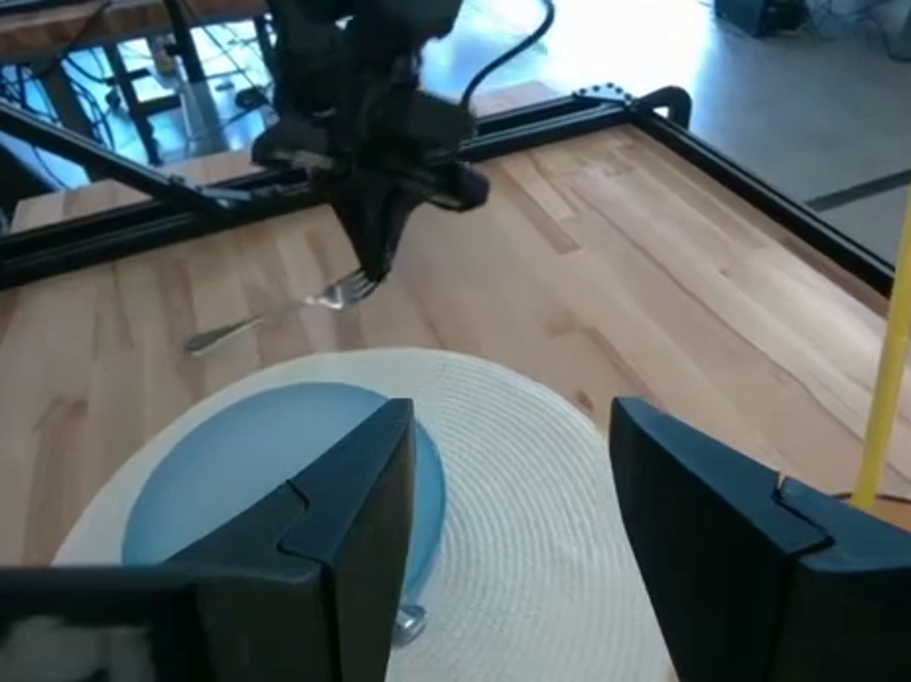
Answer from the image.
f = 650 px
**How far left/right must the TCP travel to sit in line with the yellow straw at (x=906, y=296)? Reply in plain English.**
The side offset from the fingertips to the yellow straw at (x=906, y=296) works out to 12.2 centimeters right.

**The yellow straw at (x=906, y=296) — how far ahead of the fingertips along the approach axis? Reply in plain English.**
Measured along the approach axis, the fingertips are short of the yellow straw at (x=906, y=296) by 8.8 centimeters.

